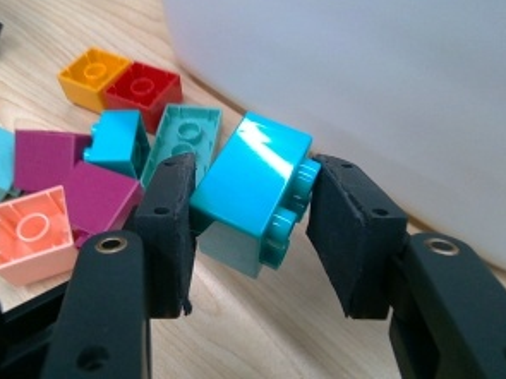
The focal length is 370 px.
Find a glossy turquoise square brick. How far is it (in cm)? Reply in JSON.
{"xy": [117, 151], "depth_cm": 16.8}
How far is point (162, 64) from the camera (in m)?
0.254
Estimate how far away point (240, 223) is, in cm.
8.9
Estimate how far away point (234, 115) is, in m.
0.221
